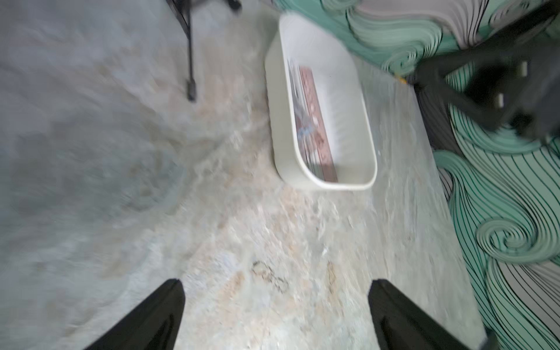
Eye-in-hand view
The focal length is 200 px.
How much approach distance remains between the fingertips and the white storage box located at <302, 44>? The white storage box located at <302, 44>: 0.326 m.
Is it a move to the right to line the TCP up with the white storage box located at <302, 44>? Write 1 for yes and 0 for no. 1
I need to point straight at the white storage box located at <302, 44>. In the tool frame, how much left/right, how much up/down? Go 0.044 m to the right and 0.127 m up.
